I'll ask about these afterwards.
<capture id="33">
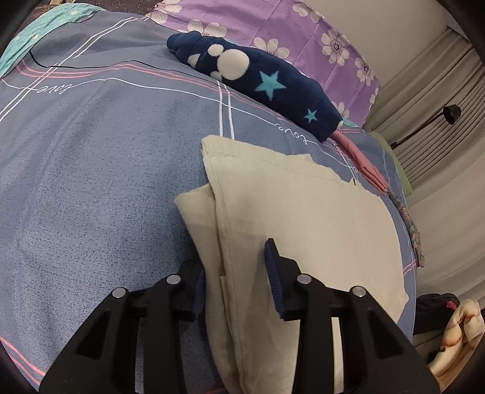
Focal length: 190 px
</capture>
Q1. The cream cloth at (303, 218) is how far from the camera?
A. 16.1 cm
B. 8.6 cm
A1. A

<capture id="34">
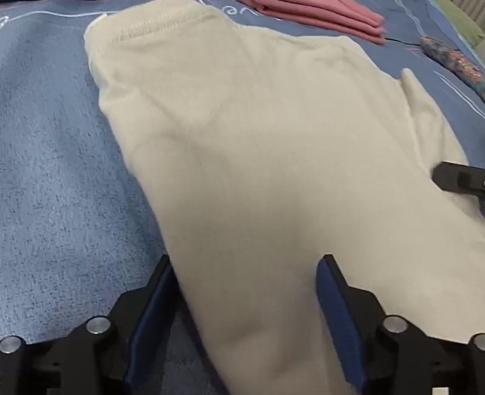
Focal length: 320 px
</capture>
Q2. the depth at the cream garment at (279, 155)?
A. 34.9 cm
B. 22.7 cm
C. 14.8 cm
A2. C

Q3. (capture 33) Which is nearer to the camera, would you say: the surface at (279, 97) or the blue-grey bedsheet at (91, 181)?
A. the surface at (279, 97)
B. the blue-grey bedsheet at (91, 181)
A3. B

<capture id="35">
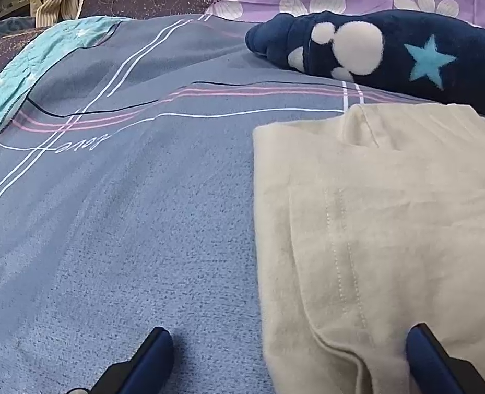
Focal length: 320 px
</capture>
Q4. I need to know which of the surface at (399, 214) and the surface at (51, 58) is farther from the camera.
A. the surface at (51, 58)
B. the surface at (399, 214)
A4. A

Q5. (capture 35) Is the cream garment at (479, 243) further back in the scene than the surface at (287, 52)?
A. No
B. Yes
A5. A

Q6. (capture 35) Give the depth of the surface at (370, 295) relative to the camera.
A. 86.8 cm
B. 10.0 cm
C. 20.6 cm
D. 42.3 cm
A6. B

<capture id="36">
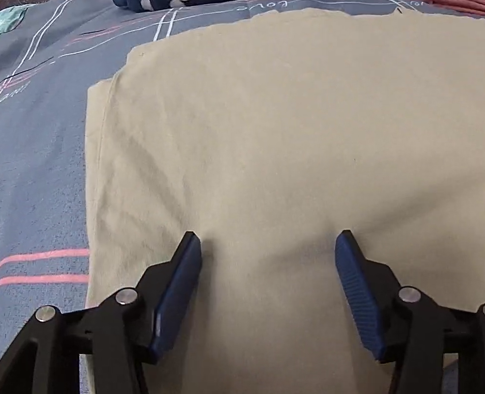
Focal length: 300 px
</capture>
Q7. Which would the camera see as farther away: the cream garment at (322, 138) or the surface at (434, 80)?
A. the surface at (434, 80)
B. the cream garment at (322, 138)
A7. A

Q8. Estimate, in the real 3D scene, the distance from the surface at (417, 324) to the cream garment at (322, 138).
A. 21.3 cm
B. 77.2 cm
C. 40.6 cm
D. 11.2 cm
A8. D

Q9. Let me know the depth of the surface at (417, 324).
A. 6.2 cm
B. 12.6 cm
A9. A

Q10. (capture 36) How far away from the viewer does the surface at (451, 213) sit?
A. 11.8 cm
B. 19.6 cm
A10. A

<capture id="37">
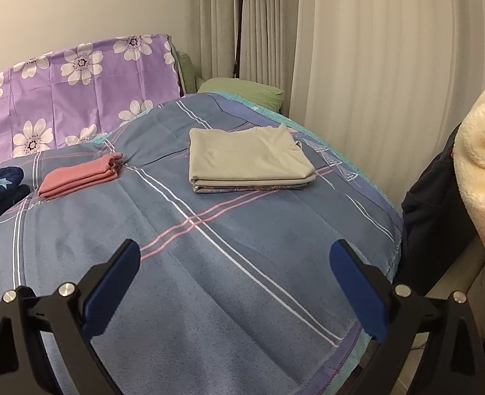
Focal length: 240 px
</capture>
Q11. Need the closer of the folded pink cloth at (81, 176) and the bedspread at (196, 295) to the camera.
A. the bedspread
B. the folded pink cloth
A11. A

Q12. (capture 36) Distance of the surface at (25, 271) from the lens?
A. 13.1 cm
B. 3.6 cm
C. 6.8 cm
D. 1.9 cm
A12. A

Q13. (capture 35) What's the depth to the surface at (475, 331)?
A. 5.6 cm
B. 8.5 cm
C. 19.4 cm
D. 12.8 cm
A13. B

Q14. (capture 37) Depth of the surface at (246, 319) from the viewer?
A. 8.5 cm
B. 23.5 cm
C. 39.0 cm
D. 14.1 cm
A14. B

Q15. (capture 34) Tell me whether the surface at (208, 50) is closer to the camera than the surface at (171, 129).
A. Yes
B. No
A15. B

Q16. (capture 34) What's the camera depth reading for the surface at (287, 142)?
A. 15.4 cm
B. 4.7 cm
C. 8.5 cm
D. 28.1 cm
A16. A

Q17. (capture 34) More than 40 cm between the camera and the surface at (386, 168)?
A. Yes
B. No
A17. B

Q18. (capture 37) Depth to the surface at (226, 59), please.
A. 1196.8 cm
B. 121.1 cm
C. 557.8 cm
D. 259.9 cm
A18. B

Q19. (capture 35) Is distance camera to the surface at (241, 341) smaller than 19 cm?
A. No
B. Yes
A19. B

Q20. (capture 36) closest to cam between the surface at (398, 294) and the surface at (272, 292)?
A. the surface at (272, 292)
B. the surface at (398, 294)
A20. B

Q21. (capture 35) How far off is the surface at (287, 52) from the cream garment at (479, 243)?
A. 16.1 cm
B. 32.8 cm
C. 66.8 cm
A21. B

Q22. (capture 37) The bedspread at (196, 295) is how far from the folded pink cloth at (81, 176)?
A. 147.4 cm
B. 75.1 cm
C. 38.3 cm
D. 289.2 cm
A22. C

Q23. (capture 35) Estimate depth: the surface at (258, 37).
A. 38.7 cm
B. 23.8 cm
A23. A

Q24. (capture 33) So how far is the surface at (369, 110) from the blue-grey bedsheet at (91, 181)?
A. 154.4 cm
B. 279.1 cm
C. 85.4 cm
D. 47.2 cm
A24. A

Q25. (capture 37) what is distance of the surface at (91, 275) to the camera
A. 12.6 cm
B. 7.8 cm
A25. B

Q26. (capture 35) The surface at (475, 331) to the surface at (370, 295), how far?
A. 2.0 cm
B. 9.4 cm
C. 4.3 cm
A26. C

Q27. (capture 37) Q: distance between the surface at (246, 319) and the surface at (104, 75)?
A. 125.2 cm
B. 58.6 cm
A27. A

